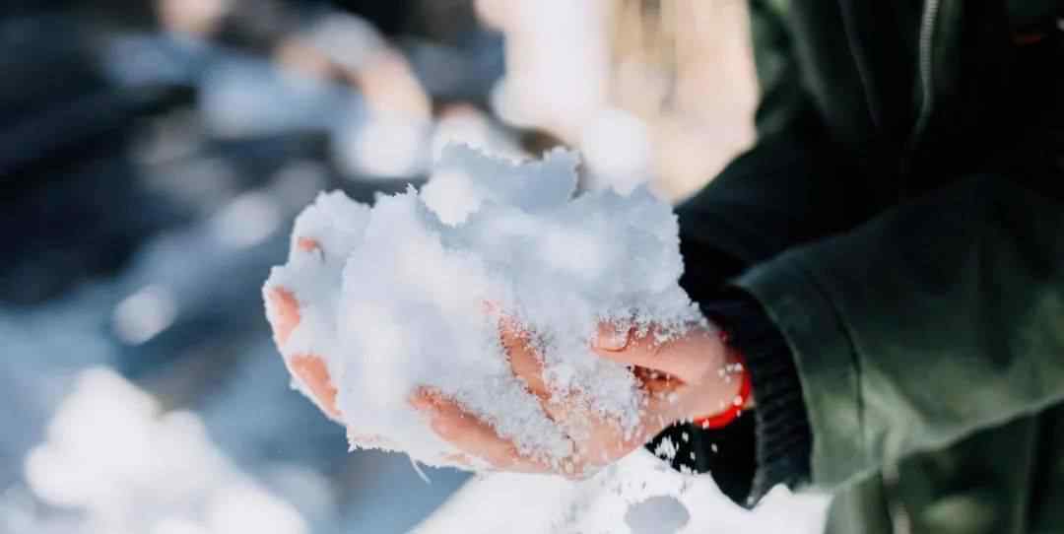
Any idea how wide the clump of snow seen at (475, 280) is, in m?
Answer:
0.156 metres.
